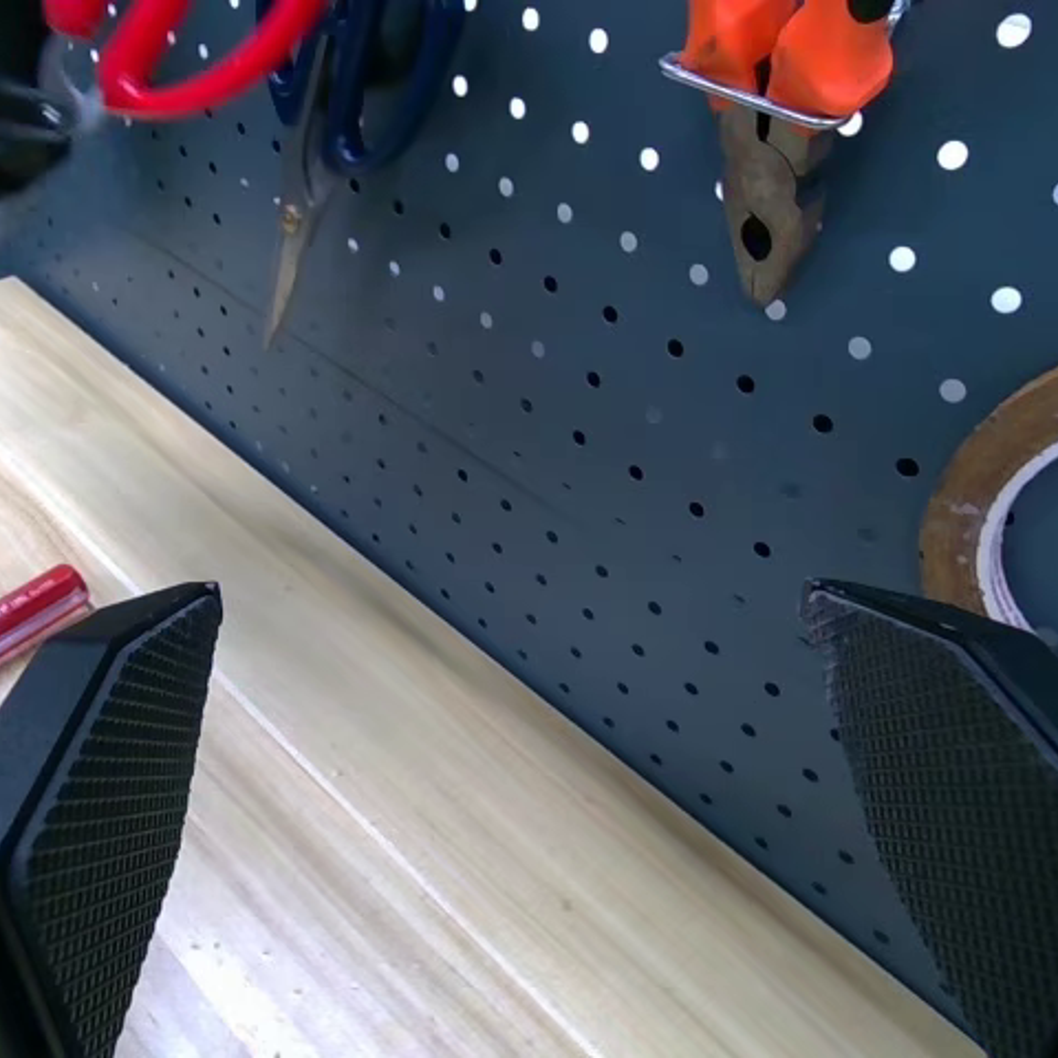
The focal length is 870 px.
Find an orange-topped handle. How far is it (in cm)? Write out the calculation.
Location: (834, 60)
Edges: (772, 58), (891, 58)
Apparent span = 891 - 772 = 119 px
Physical span: about 2.6 cm
Depth = focal length * physical span / apparent span = 870 * 2.6 / 119 = 19.0 cm
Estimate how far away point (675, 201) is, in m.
0.243
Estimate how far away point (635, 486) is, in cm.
30.9
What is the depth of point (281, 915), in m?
0.314
